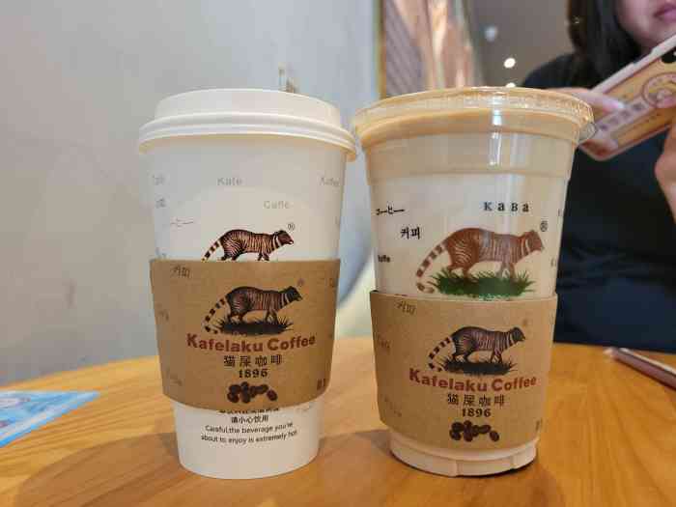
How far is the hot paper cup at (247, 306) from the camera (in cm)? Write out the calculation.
Endpoints: (247, 88), (247, 478)
True span ≈ 17.6 cm
Apparent span = 478 − 88 = 390 px
Focal length ≈ 510 px
Depth = focal length × true span / apparent span = 510 × 17.6 / 390 = 23.0 cm
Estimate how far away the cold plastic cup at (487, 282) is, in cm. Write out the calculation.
Endpoints: (472, 87), (472, 477)
True span ≈ 18.1 cm
Apparent span = 477 − 87 = 390 px
Depth = focal length × true span / apparent span = 510 × 18.1 / 390 = 23.7 cm
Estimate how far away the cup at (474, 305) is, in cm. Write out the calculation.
Endpoints: (472, 87), (472, 476)
True span ≈ 18.1 cm
Apparent span = 476 − 87 = 389 px
Depth = focal length × true span / apparent span = 510 × 18.1 / 389 = 23.7 cm
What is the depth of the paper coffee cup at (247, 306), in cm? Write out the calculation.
Endpoints: (247, 88), (247, 478)
True span ≈ 17.6 cm
Apparent span = 478 − 88 = 390 px
Depth = focal length × true span / apparent span = 510 × 17.6 / 390 = 23.0 cm
